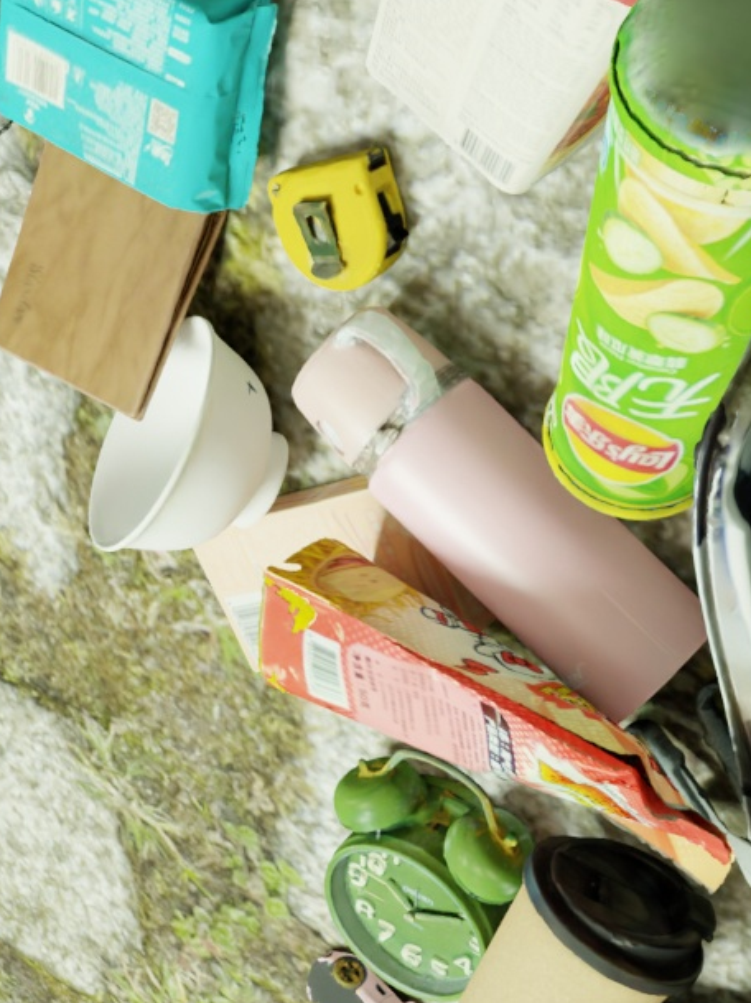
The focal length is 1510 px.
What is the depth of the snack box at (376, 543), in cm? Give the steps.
Edge pixels: (245, 658), (489, 612)
Real size across the line of sight ≈ 12.2 cm
Apparent size = √((489 − 245)² + (658 − 612)²) = 248 px
Distance = focal length × real size ÷ apparent size = 1510 × 12.2 ÷ 248 = 74.3 cm
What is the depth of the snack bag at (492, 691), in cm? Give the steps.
Edge pixels: (263, 610), (727, 845)
Real size across the line of sight ≈ 21.6 cm
Apparent size = √((727 − 263)² + (845 − 610)²) = 520 px
Distance = focal length × real size ÷ apparent size = 1510 × 21.6 ÷ 520 = 62.7 cm
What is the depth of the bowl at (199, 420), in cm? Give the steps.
Edge pixels: (189, 317), (189, 549)
Real size across the line of sight ≈ 11.1 cm
Apparent size = 549 − 317 = 232 px
Distance = focal length × real size ÷ apparent size = 1510 × 11.1 ÷ 232 = 72.2 cm
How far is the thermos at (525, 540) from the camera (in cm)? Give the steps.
Edge pixels: (322, 341), (672, 680)
Real size across the line of sight ≈ 20.2 cm
Apparent size = √((672 − 322)² + (680 − 341)²) = 487 px
Distance = focal length × real size ÷ apparent size = 1510 × 20.2 ÷ 487 = 62.6 cm
